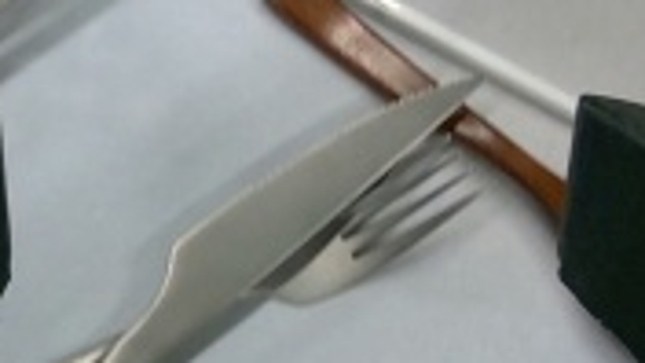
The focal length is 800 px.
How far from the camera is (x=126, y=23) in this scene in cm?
24.0

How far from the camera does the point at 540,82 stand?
25.3 centimetres

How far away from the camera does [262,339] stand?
0.713 ft

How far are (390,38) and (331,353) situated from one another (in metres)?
0.099

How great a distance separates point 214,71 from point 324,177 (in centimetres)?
5.2

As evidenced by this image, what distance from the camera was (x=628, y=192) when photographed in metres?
0.092

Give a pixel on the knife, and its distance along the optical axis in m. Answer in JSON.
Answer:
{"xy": [254, 236], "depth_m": 0.210}

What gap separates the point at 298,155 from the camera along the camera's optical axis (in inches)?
9.26

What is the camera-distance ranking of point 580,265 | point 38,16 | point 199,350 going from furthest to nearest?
1. point 38,16
2. point 199,350
3. point 580,265

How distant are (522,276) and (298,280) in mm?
63

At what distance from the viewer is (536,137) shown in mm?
248

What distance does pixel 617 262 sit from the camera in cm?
9.6

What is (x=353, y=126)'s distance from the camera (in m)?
0.218

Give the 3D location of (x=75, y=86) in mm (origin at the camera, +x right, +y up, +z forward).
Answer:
(-74, 28, 231)

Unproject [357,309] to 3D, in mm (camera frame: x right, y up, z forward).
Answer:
(9, -34, 224)

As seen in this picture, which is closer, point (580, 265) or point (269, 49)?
point (580, 265)

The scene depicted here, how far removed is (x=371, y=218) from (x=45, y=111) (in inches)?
3.92

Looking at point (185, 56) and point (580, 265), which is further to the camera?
point (185, 56)
